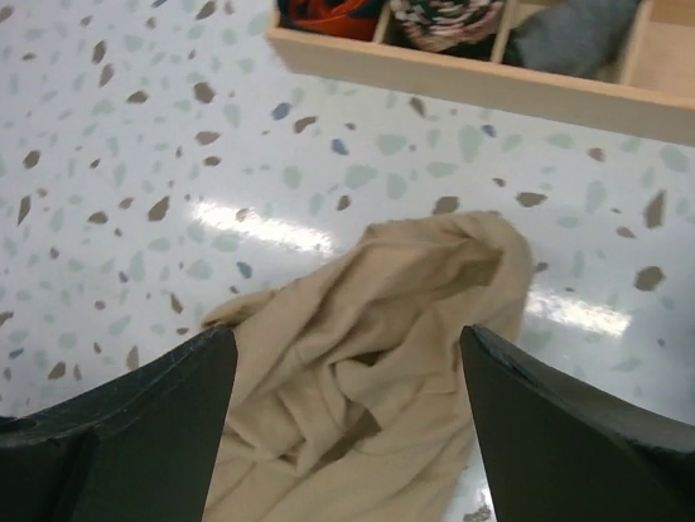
**is the point at (527, 14) more distant from the lens than the point at (121, 431)
Return a boolean.**
True

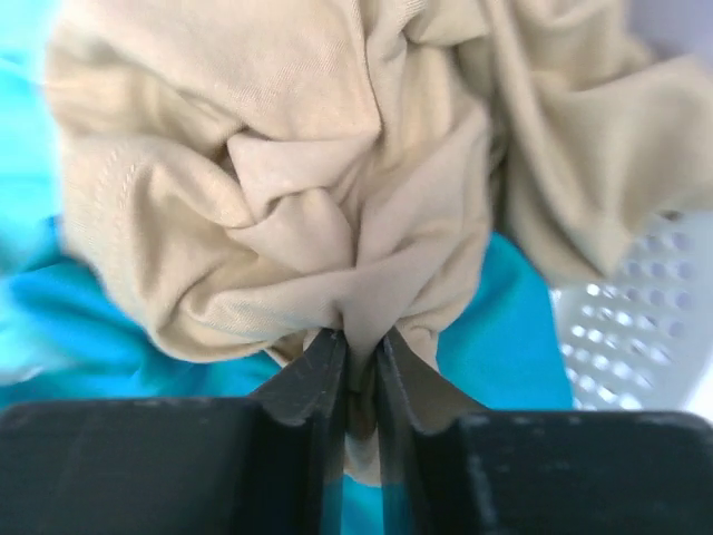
**is the point at (173, 327) more distant from the lens than the point at (604, 295)
Return a boolean.**
False

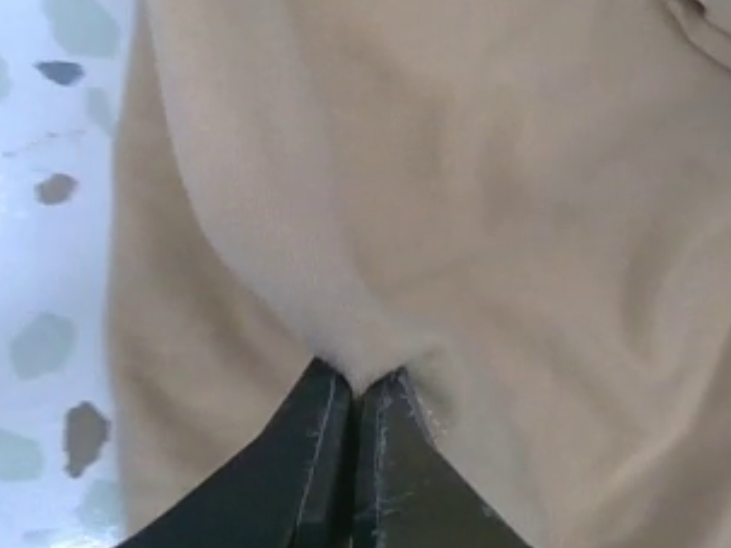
**is the point at (406, 175) more distant from the lens than the point at (351, 348)
Return a boolean.**
True

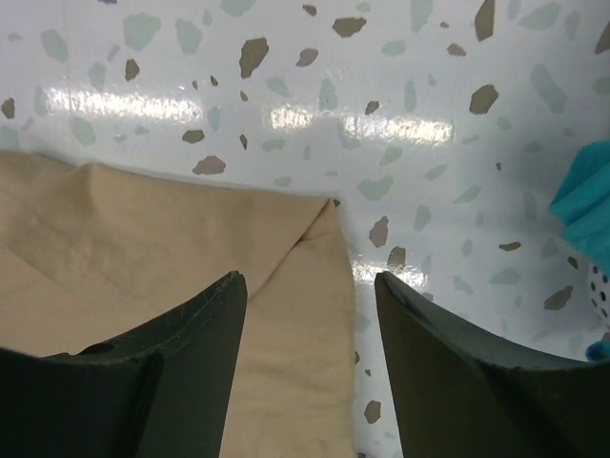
**is the point at (172, 363) more distant from the lens than the point at (358, 65)
Return a boolean.**
False

